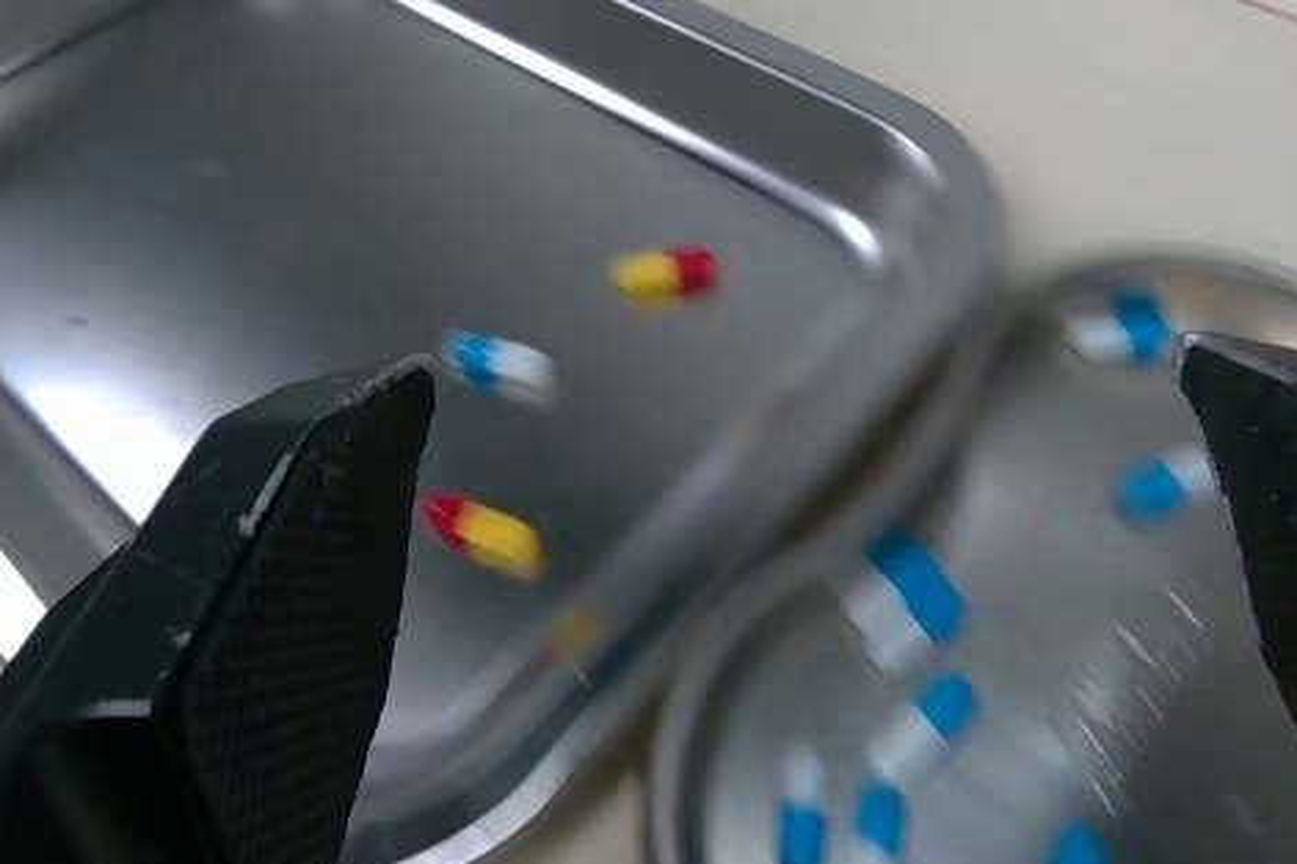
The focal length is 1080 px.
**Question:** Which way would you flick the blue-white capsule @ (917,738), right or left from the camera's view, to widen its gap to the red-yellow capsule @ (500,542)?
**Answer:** right

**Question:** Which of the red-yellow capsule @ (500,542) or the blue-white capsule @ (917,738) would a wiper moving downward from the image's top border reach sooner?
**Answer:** the red-yellow capsule

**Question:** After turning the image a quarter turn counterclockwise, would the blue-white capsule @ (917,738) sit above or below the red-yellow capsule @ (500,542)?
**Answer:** above

